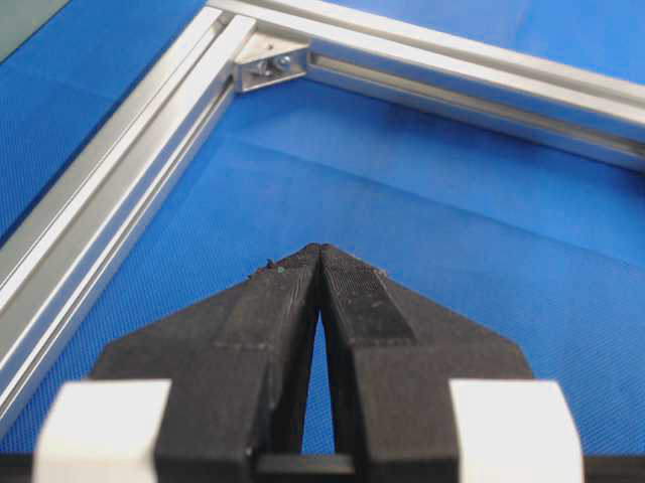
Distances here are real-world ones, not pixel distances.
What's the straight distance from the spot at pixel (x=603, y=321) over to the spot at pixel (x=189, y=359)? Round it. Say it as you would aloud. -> twenty-one centimetres
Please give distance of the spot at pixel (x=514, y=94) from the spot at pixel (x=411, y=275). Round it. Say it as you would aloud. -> ten centimetres
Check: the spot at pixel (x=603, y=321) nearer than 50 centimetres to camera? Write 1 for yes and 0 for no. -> 1
